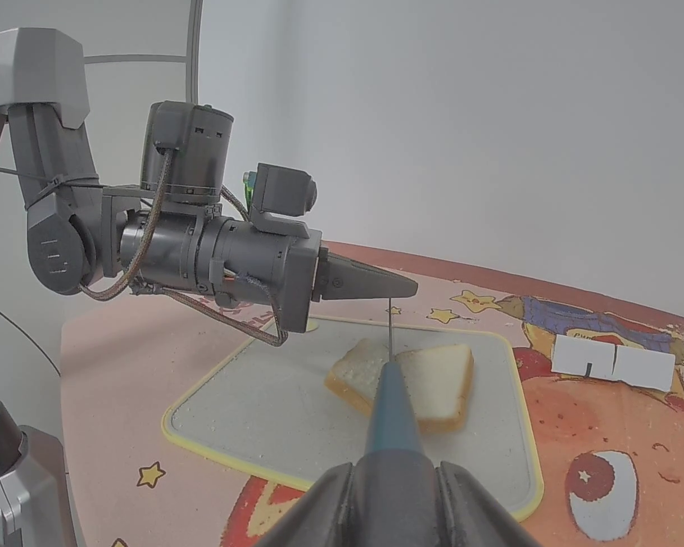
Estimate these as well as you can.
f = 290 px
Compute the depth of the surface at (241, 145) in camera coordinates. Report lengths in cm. I'd say 96.4 centimetres.
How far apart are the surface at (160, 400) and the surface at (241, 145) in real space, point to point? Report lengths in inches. They're about 36.9 inches apart.
